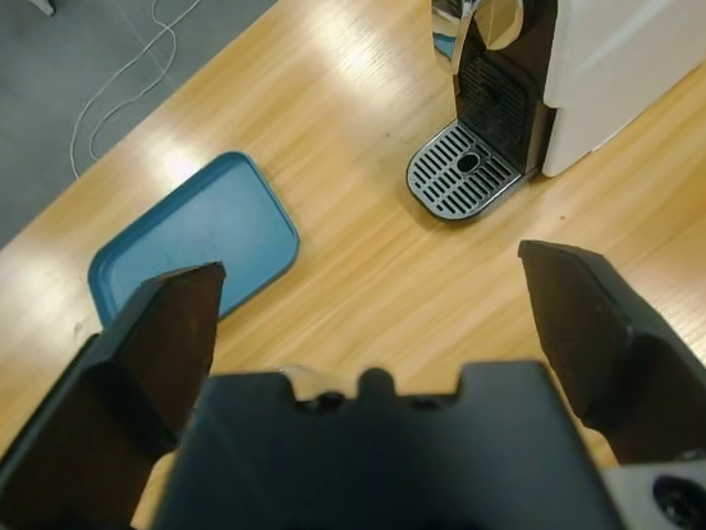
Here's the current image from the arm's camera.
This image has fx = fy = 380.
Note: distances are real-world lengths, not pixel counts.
What is the distance between the point at (393,145) and the point at (525,109), measured point to point? I get 0.159 meters.
Compute the depth of the coffee machine at (622,35) in camera coordinates. 0.209 meters, roughly.
